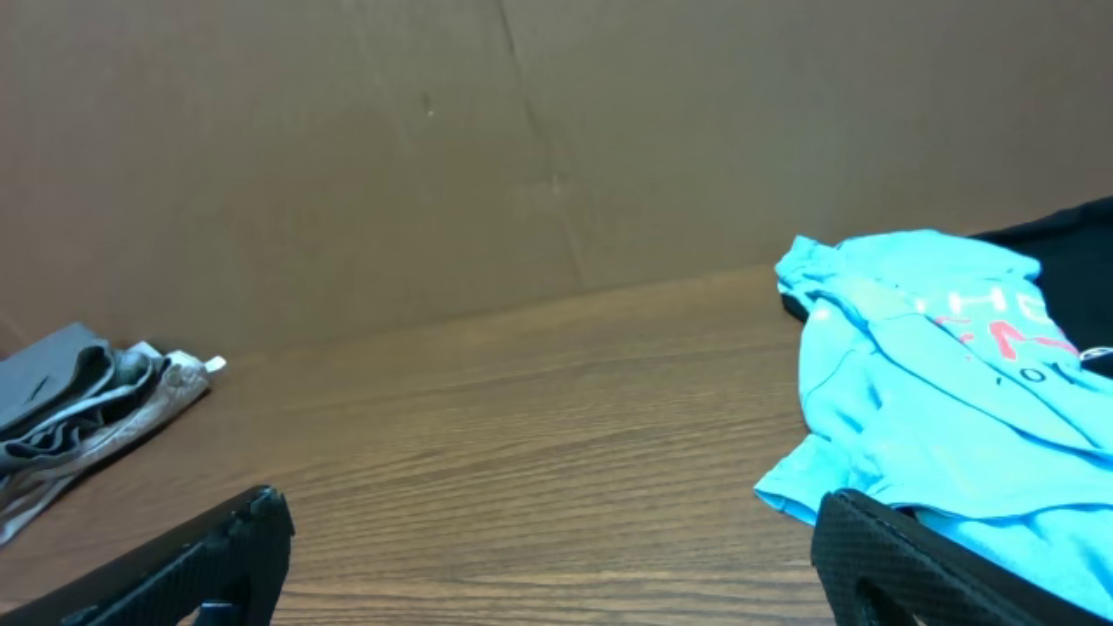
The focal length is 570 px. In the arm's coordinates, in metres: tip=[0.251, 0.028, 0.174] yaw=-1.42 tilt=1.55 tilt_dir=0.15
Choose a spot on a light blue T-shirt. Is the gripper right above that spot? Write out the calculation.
Light blue T-shirt: at (957, 406)
Spot straight below the gripper: below the picture
Gap right in the picture ≈ 0.179 m
Gap up in the picture ≈ 0.171 m
Picture right, in the arm's axes = (cos(yaw), sin(yaw)) = (cos(-1.42), sin(-1.42)) = (0.150, -0.989)
Picture up, in the arm's axes = (-sin(yaw), cos(yaw)) = (0.989, 0.150)
Move = gap right * picture right + gap up * picture up = 0.179 * (0.150, -0.989) + 0.171 * (0.989, 0.150) = (0.196, -0.151) m
Goal = tip + move = (0.251, 0.028) + (0.196, -0.151) = (0.447, -0.123) m
Distance to move = sqrt(0.196^2 + (-0.151)^2) = 0.247 m
Lined up (within 0.02 m)? 0.247 >= 0.02, so no
